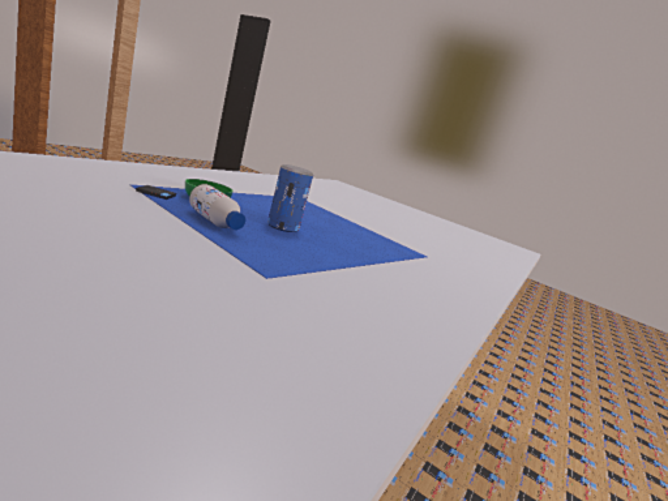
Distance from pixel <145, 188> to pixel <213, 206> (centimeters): 19.2 centimetres
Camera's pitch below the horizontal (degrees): 16°
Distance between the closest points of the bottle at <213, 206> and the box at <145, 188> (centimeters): 6.4 centimetres
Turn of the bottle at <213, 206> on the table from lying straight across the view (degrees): 47°
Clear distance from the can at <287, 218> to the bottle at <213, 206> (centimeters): 8.4 centimetres
